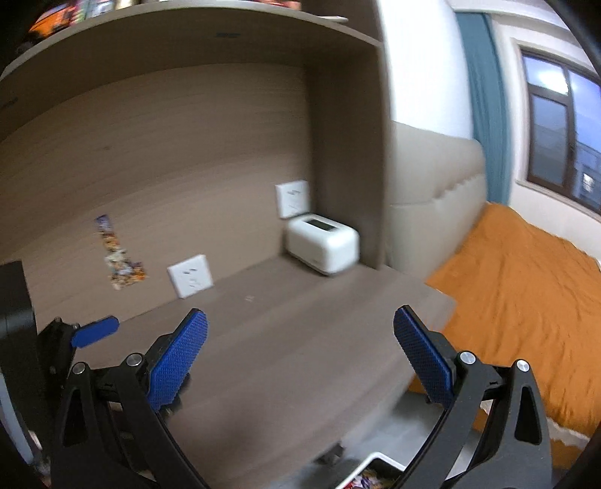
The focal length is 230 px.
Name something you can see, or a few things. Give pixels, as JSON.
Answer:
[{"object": "orange blanket", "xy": [526, 301]}, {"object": "white bin", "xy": [372, 472]}]

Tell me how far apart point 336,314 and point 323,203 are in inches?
11.88

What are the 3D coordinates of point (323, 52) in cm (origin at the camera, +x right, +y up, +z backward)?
(5.2, 40.2, -34.8)

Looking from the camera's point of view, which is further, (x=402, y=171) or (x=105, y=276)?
(x=402, y=171)

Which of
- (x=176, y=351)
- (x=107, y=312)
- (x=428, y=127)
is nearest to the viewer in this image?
(x=176, y=351)

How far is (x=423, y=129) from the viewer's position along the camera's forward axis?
71.4 centimetres

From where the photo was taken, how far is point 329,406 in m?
0.256

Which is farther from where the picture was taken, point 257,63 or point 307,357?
point 257,63

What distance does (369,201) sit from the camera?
478mm

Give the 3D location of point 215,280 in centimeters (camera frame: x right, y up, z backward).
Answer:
(-20.2, -7.8, -52.8)

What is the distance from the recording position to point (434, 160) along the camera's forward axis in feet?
2.302

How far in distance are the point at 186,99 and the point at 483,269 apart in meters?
1.271

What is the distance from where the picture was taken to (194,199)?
0.434m

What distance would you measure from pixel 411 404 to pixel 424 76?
5.338 feet

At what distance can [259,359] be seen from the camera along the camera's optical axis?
33.6 cm

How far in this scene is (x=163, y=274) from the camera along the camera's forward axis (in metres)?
0.439

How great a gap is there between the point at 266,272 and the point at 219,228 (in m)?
0.156

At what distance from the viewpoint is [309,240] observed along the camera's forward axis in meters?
0.523
